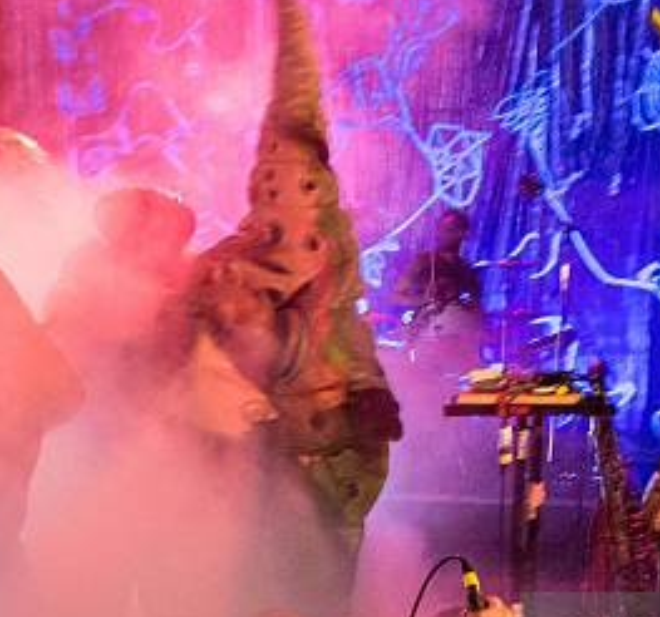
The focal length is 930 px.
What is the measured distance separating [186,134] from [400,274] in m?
2.59

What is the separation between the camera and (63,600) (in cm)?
414

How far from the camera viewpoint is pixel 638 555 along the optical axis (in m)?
3.78

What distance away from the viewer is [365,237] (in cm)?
917

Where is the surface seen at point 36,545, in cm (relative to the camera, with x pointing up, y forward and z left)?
(-112, 434, 138)

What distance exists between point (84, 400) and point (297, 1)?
6.22ft

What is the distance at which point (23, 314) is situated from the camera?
389 cm

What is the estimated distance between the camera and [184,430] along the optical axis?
3.98 metres

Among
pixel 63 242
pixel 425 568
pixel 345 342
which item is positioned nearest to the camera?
pixel 345 342

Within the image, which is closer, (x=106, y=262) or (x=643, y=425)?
(x=106, y=262)

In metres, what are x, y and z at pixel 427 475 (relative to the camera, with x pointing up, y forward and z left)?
(-1.57, 8.51, -0.92)

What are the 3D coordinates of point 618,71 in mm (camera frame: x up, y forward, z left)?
(2126, 8647, -2640)

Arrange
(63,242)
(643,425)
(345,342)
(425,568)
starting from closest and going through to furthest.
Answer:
1. (345,342)
2. (63,242)
3. (425,568)
4. (643,425)

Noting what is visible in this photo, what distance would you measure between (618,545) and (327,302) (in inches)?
64.2

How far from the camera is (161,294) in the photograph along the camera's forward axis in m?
4.14

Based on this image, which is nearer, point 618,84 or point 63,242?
point 63,242

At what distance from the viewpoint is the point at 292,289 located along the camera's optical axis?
4.01 metres

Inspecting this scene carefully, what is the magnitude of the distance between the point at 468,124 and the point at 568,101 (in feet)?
3.10

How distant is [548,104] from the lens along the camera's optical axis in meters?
8.83

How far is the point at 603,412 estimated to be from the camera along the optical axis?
343cm

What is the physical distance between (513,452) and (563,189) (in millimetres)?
5653

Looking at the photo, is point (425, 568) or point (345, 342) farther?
point (425, 568)

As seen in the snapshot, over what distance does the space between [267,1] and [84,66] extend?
193 centimetres
